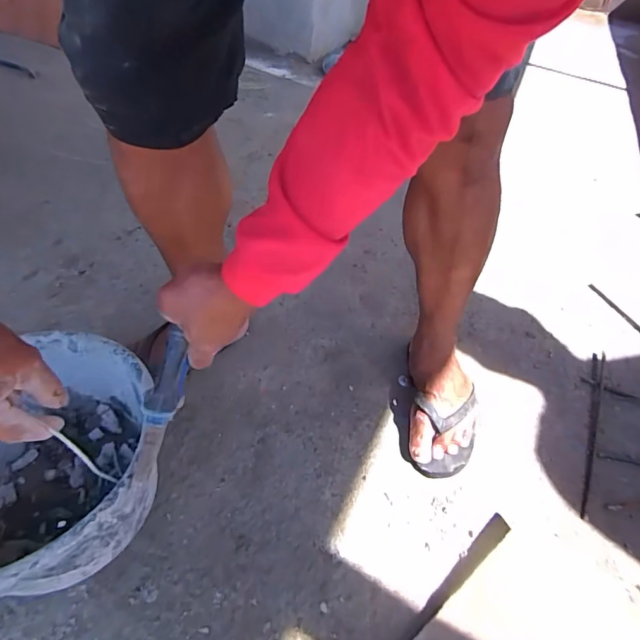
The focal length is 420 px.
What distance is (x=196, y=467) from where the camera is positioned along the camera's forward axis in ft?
1.909

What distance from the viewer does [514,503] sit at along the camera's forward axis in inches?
22.00

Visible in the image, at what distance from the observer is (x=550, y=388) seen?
68.4 cm

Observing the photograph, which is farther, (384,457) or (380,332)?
(380,332)

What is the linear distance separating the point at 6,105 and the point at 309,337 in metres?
1.343

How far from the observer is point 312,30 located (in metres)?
1.697

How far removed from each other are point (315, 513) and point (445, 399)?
0.241m

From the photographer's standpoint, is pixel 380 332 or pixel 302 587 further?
pixel 380 332

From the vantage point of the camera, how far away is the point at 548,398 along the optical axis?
672 mm

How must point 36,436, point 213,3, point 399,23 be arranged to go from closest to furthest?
1. point 399,23
2. point 36,436
3. point 213,3

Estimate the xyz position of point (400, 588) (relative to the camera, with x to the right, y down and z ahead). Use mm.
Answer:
(94, 307, 486)

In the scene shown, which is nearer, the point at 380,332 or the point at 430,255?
the point at 430,255

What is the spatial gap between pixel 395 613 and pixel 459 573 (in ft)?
0.297

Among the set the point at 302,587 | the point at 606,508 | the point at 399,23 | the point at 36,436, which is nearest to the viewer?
the point at 399,23

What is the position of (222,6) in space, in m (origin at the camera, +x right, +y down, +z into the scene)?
(-0.090, -0.292, 0.383)

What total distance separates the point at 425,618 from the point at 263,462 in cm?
26.5

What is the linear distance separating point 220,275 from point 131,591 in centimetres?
38.5

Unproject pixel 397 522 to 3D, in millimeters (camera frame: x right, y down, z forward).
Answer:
(101, 258, 539)

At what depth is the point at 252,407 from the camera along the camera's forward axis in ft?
2.114

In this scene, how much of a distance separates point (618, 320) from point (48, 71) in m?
1.830

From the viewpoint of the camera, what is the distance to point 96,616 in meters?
0.475

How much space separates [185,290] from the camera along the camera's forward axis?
1.128 ft

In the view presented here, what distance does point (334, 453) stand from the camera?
59.7 centimetres
